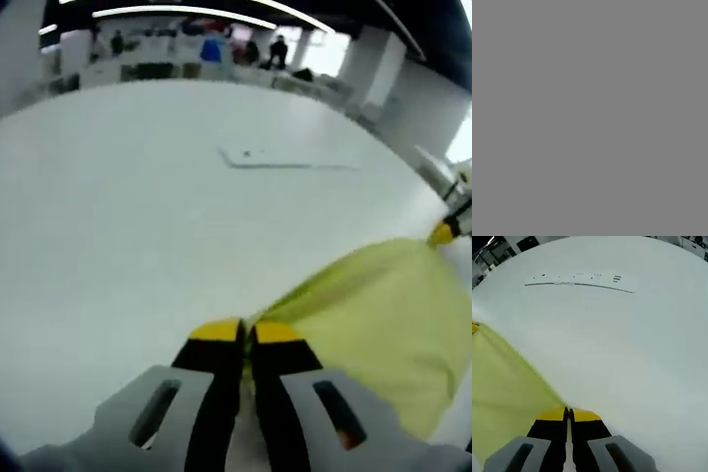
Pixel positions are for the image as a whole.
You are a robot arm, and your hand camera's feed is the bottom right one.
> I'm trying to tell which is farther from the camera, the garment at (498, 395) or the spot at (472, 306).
The spot at (472, 306) sits farther back.
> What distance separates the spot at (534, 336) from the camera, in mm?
It's about 171 mm away.
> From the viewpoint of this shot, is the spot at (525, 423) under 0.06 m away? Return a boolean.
False
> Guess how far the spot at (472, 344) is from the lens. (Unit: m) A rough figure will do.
The depth is 0.21 m.
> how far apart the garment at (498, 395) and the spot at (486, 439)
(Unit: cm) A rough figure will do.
Straight line: 9 cm.
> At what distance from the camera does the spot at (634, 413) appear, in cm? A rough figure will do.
I'd estimate 11 cm.
